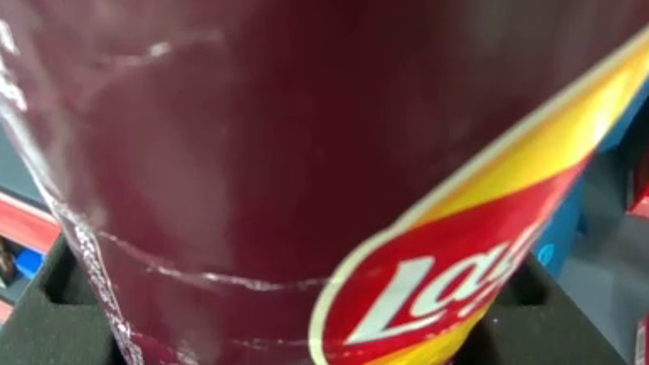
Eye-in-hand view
the camera and the spot at pixel 570,243 more than 20 cm apart? (yes/no) Answer: yes
the camera and the spot at pixel 639,332 more than 20 cm apart? (yes/no) Answer: yes
the camera and the spot at pixel 611,315 more than 60 cm apart? (yes/no) Answer: no
the camera and the spot at pixel 626,263 more than 90 cm apart? (yes/no) Answer: no
What's the distance between the spot at pixel 639,332 and the spot at pixel 570,243? Answer: about 7.3 cm
What's the length of the vector from the spot at pixel 611,315 to the spot at pixel 626,263? Answer: about 5.3 cm
